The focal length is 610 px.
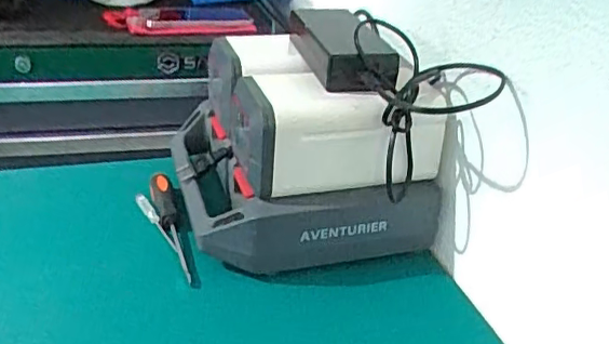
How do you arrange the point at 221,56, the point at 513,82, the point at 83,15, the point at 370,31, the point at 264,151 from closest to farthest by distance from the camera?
the point at 513,82 → the point at 264,151 → the point at 370,31 → the point at 221,56 → the point at 83,15

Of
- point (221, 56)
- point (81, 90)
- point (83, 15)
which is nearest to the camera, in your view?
point (221, 56)

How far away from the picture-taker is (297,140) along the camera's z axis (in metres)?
0.557

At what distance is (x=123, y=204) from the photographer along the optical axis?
2.311 feet

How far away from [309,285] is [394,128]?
0.177 meters

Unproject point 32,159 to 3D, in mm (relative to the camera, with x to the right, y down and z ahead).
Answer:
(-348, -16, 783)

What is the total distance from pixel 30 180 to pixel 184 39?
25.6 centimetres

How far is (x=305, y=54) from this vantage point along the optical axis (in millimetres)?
656

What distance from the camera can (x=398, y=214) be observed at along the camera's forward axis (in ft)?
1.952

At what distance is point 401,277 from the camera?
629 mm

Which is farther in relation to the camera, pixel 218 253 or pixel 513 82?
pixel 218 253

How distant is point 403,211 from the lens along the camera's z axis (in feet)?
1.967

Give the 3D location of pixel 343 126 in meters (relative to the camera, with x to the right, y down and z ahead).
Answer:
(0.036, -0.042, 0.560)

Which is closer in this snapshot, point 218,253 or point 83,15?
point 218,253

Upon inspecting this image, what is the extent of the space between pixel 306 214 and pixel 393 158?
0.323 feet

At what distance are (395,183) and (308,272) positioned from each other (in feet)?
0.410

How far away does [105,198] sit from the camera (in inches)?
28.27

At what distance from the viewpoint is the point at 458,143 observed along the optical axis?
1.942ft

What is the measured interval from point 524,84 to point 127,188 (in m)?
0.459

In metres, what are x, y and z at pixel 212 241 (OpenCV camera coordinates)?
(-0.090, 0.068, 0.597)

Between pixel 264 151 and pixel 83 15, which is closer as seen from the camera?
pixel 264 151

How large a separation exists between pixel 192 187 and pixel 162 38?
241mm

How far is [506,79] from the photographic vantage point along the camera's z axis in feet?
1.656
